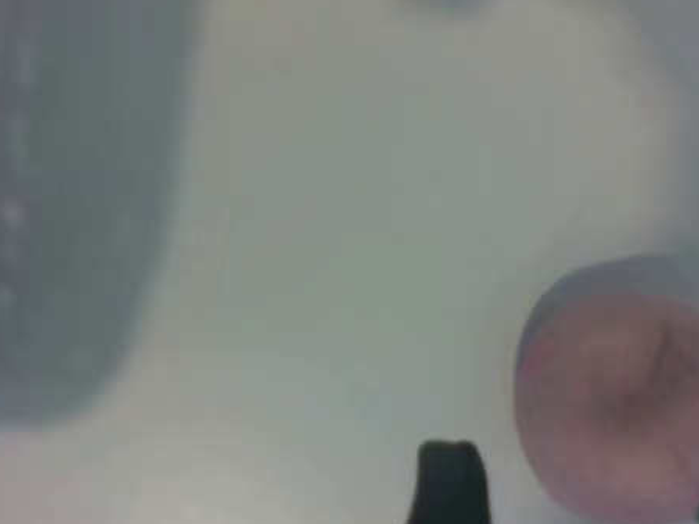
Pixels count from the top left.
Input: Quick one: depth of pixel (256, 125)?
Output: 25 cm
Input: depth from camera for pixel (267, 50)
Output: 24 cm
Input: Let me know the depth of pixel (523, 94).
Output: 25 cm
Input: How far is pixel (523, 94) away from pixel (21, 361)?
Output: 18 cm
Input: From the camera, how far is pixel (21, 361)?
Output: 25 cm
Input: Distance from pixel (440, 389) to pixel (256, 125)?
Output: 10 cm
